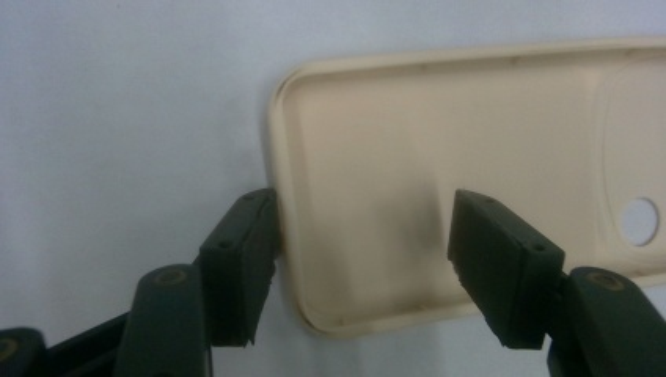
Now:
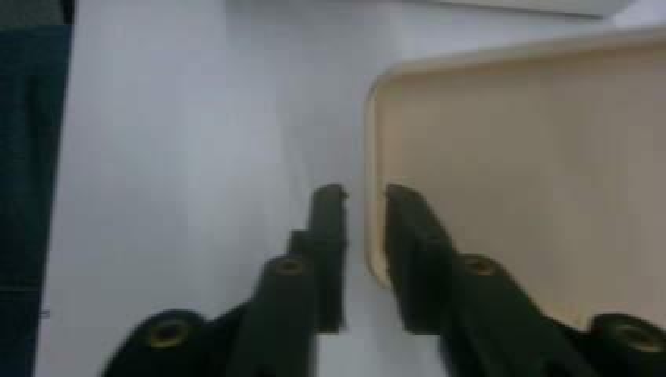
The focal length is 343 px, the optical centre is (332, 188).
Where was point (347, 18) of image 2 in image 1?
out of view
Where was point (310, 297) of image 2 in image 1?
on the gripper
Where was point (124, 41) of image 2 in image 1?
out of view
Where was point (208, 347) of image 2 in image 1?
on the gripper
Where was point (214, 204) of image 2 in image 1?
[71, 191]
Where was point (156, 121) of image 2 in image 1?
out of view
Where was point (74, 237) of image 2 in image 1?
out of view
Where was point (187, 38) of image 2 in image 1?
out of view
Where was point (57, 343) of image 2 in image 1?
out of view
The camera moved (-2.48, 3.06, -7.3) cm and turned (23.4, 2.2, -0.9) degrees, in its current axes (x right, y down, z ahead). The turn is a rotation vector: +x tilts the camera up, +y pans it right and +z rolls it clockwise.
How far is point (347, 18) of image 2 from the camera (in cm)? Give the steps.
In image 1: out of view, so can't triangulate
Estimated depth ≈ 21.4 cm
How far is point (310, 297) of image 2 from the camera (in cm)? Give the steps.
In image 1: it moves with the camera, so can't triangulate
Estimated depth ≈ 6.3 cm
